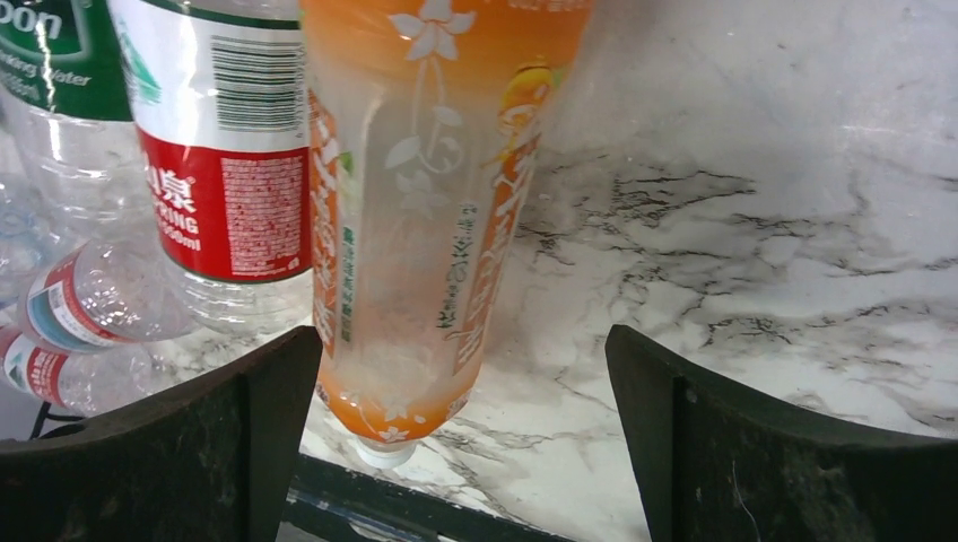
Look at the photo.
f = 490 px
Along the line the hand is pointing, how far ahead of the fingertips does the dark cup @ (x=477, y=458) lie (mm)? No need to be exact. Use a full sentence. There isn't a dark cup in this view.
Find a red-labelled bottle. Give the pixel, then the depth in mm. (x=215, y=147), 136 millimetres
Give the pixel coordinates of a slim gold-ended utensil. I can't spot any slim gold-ended utensil.
